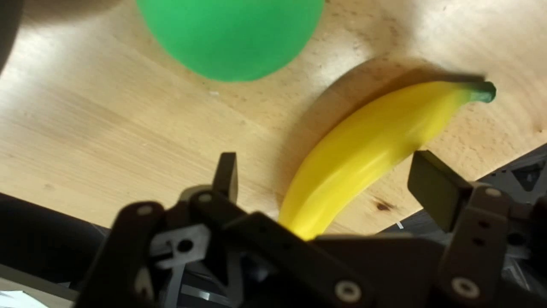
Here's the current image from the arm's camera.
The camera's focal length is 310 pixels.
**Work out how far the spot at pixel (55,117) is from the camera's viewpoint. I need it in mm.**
188 millimeters.

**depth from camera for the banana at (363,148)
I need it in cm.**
15.0 centimeters.

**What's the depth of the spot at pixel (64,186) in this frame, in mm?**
228 millimeters.

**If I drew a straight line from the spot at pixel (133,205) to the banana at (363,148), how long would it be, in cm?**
10.3 centimeters.

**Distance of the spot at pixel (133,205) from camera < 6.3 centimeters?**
No.

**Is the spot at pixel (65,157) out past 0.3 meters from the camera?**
No.

